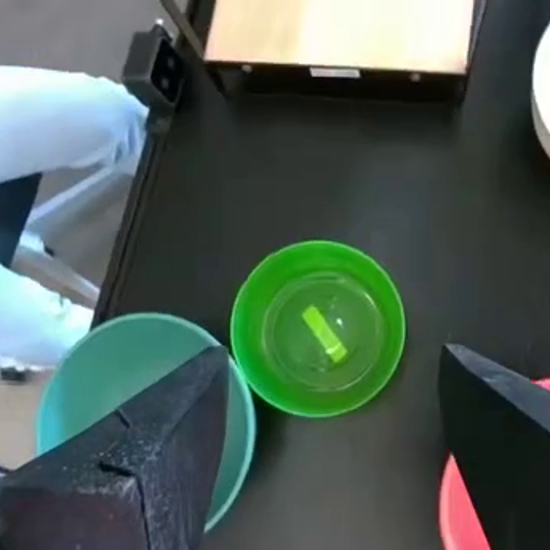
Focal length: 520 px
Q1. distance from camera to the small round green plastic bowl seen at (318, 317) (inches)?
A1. Looks like 15.5 in.

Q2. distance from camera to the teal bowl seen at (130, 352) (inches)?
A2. Looks like 14.4 in.

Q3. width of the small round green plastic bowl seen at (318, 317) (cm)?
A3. Just about 12.0 cm.

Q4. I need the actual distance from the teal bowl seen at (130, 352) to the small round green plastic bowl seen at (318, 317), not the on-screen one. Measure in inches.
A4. ~5.5 in

